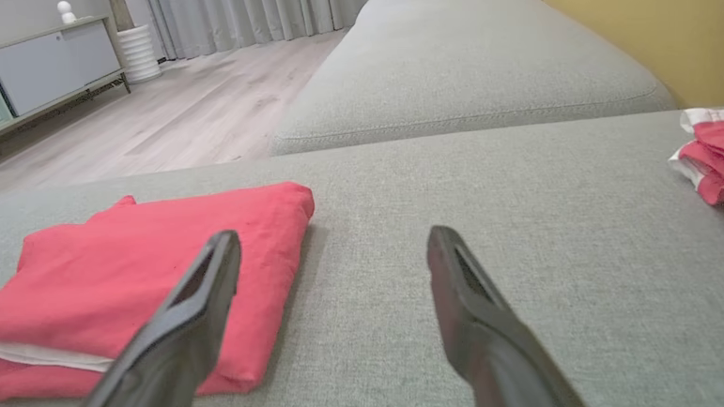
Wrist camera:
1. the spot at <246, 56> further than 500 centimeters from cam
Nope
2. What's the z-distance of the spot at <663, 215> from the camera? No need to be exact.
~28 centimeters
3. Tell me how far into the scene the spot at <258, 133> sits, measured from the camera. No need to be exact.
~173 centimeters
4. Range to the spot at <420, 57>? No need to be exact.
~76 centimeters
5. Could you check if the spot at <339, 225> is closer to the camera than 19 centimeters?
Nope
